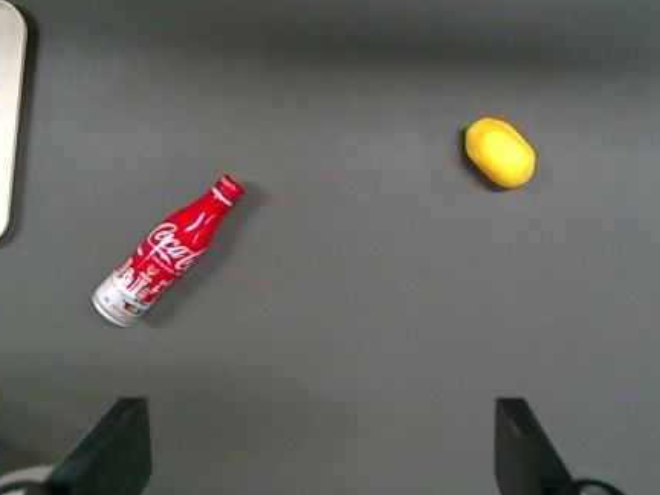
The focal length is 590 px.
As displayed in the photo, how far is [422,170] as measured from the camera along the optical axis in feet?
2.087

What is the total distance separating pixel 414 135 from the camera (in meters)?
0.634

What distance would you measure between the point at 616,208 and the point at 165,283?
49.1cm

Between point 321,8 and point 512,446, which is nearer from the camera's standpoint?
point 512,446

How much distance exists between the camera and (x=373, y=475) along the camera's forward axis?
66.2 cm

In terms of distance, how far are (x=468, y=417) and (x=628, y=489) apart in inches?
7.80

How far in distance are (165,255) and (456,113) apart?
0.340m

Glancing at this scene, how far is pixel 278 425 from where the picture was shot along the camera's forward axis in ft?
2.166

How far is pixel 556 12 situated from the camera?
2.032 ft

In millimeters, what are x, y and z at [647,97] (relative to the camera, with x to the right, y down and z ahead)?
(350, -166, 624)

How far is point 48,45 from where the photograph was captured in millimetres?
639

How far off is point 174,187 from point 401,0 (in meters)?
0.320

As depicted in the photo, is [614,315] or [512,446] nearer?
[512,446]

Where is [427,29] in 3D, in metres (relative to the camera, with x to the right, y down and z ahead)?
(0.106, -0.238, 0.625)

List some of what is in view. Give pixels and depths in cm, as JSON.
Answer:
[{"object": "red bottle", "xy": [167, 252], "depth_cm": 59.4}, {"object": "grey table", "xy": [362, 23], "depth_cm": 62.7}]

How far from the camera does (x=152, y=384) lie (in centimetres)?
66.1

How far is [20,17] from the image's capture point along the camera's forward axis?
637 mm
